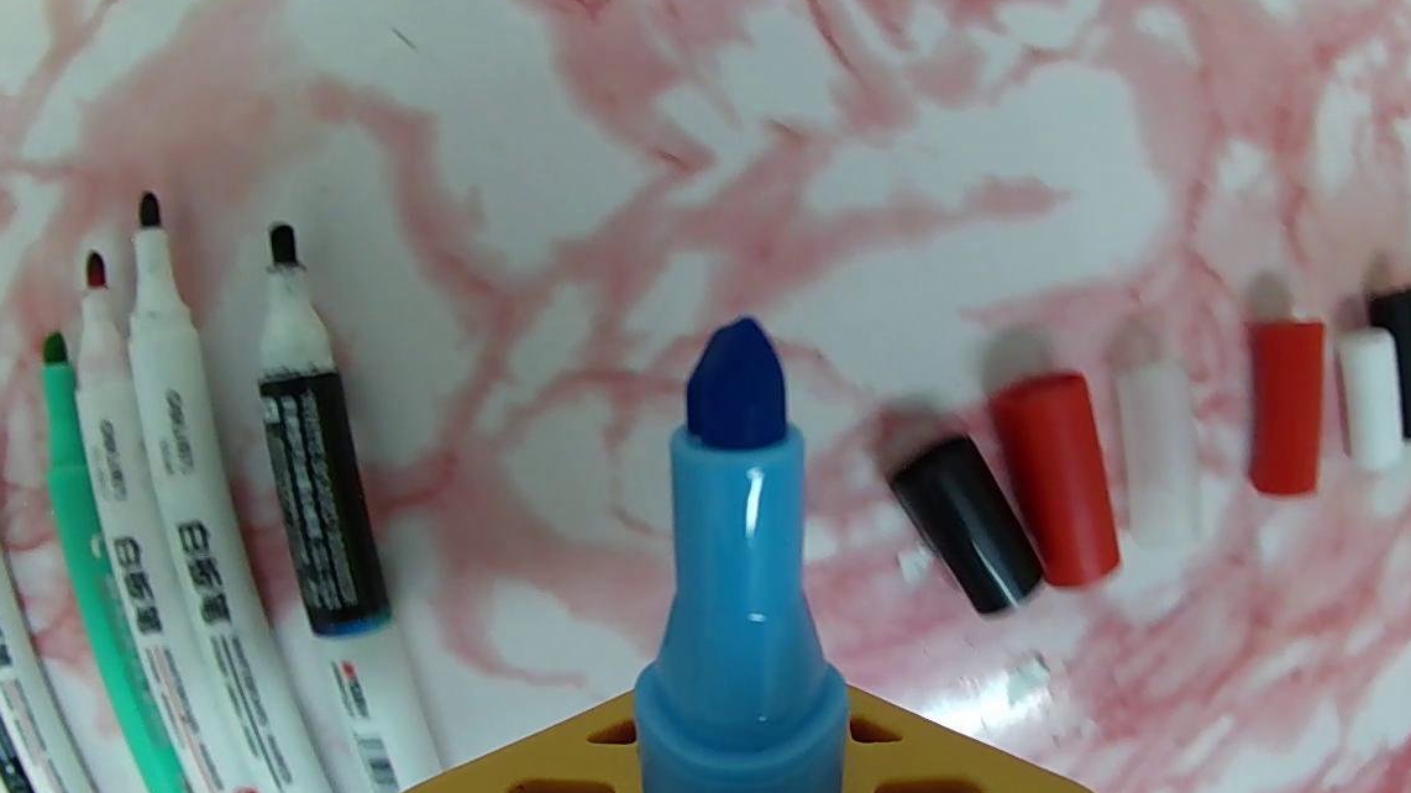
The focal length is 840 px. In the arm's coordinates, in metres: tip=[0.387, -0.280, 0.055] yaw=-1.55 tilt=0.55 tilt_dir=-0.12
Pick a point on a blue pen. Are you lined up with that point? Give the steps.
Blue pen: pixel (738, 534)
Going straight down, the gripper lands at: (673, 588)
Offset right in the picture ~ -0.001 m
Offset up in the picture ~ 0.029 m
Picture right, in the arm's axes = (cos(yaw), sin(yaw)) = (cos(-1.55), sin(-1.55)) = (0.021, -1.000)
Picture up, in the arm's axes = (-sin(yaw), cos(yaw)) = (1.000, 0.021)
Move = offset right * picture right + offset up * picture up = -0.001 * (0.021, -1.000) + 0.029 * (1.000, 0.021) = (0.029, 0.002) m
Goal = tip + move = (0.387, -0.280) + (0.029, 0.002) = (0.416, -0.278) m
Distance to move = sqrt(0.029**2 + 0.002**2) = 0.029 m
Lined up (within 0.02 m)? 0.029 >= 0.02, so no
